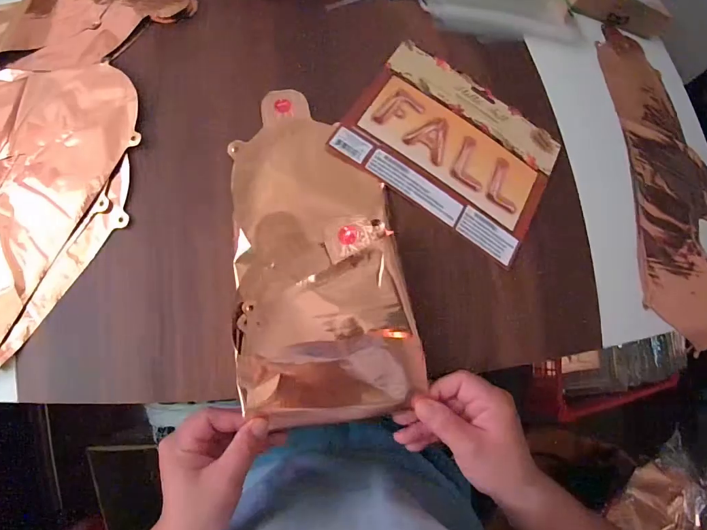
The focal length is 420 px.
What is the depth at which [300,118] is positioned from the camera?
0.35 meters

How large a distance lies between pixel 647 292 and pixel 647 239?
5.8 cm

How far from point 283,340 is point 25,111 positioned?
369mm

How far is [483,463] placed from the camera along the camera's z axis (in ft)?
0.92

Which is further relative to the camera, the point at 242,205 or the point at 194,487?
the point at 242,205

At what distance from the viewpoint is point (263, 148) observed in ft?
1.13

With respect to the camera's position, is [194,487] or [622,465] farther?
[622,465]

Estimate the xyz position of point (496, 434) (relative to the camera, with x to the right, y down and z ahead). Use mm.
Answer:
(112, 124, 285)

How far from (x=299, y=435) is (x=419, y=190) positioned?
0.936ft

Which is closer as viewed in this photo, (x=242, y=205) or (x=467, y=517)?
(x=467, y=517)

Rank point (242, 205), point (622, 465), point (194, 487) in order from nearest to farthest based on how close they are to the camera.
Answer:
point (194, 487) < point (242, 205) < point (622, 465)

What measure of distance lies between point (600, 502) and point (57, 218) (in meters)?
1.01

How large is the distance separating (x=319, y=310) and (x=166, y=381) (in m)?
0.14

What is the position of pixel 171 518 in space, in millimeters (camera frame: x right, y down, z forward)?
(-127, 187, 243)

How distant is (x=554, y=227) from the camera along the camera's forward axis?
1.217ft

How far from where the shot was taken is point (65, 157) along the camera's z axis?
31.8 cm

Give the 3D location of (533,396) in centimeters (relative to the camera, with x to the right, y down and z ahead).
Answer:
(33.9, 23.1, 69.2)

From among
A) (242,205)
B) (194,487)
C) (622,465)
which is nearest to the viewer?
(194,487)

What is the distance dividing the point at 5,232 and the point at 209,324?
0.23 meters

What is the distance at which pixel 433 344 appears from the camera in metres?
0.34

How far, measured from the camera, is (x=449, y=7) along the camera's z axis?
0.41m

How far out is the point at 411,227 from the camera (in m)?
0.35

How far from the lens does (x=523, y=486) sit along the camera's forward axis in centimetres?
27.5
